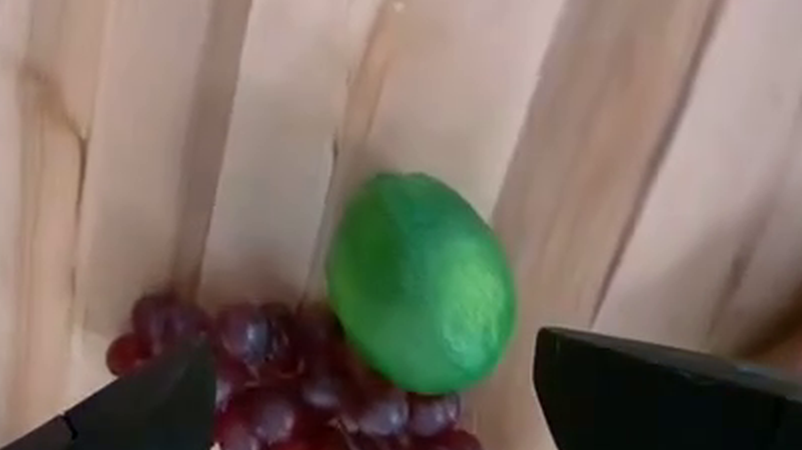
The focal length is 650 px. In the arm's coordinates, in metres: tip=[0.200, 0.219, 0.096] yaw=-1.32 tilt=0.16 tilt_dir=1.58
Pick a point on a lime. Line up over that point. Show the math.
Lime: pixel (425, 281)
Going straight down, the gripper lands at: (399, 243)
Error right in the image ≈ 0.007 m
Error up in the image ≈ -0.010 m
Image right, in the arm's axes = (cos(yaw), sin(yaw)) = (cos(-1.32), sin(-1.32)) = (0.248, -0.969)
Image up, in the arm's axes = (-sin(yaw), cos(yaw)) = (0.969, 0.248)
Move = error right * image right + error up * image up = 0.007 * (0.248, -0.969) + (-0.010) * (0.969, 0.248) = (-0.008, -0.009) m
Target = tip + move = (0.200, 0.219) + (-0.008, -0.009) = (0.192, 0.210) m
Distance to move = sqrt((-0.008)^2 + (-0.009)^2) = 0.012 m
Lined up to begin with (within 0.02 m)? 0.012 < 0.02, so yes
